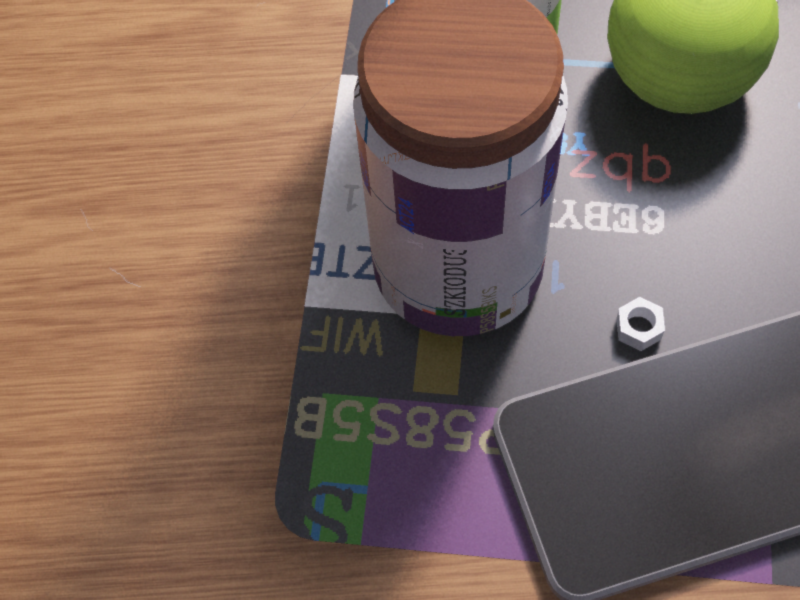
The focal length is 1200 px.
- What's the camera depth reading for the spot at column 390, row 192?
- roughly 373 millimeters
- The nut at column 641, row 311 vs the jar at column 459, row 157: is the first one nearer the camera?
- no
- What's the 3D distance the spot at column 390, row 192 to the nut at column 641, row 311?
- roughly 128 millimeters
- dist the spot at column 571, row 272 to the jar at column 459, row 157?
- roughly 133 millimeters
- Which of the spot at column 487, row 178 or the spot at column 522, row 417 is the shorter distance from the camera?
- the spot at column 487, row 178
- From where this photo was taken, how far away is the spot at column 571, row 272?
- roughly 464 millimeters
